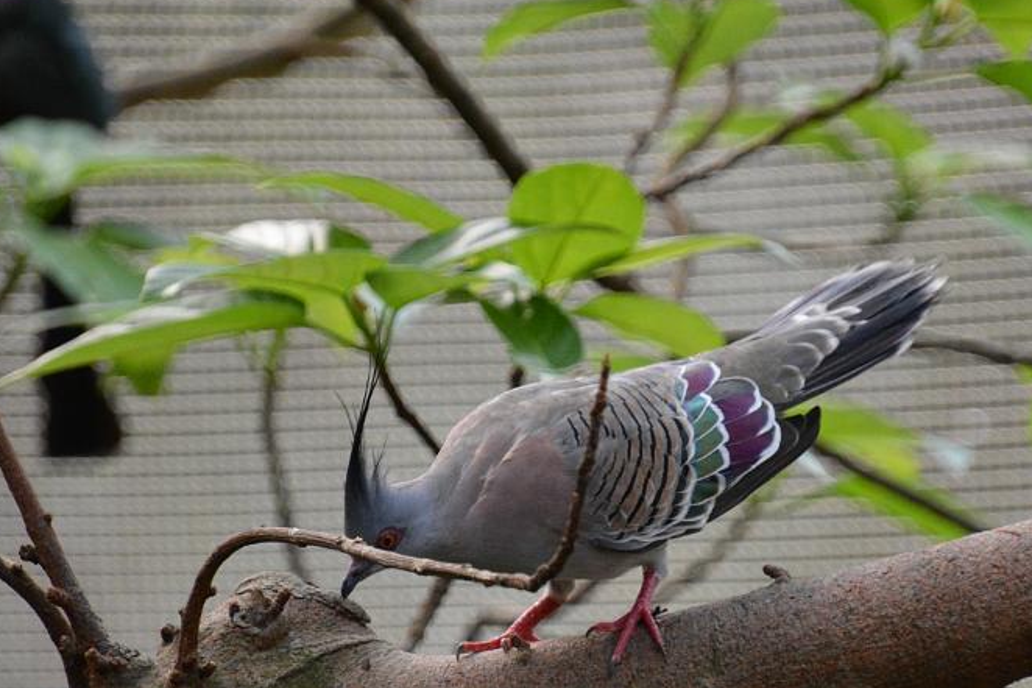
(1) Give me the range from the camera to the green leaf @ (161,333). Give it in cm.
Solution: 100.1 centimeters
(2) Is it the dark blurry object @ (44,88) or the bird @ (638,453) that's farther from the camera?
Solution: the dark blurry object
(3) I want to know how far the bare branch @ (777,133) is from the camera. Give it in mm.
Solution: 1200 millimeters
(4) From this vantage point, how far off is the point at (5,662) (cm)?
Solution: 181.6 centimeters
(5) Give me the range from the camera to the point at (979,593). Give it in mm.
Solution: 907 millimeters
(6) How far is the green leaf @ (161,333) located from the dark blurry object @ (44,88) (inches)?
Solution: 18.2 inches
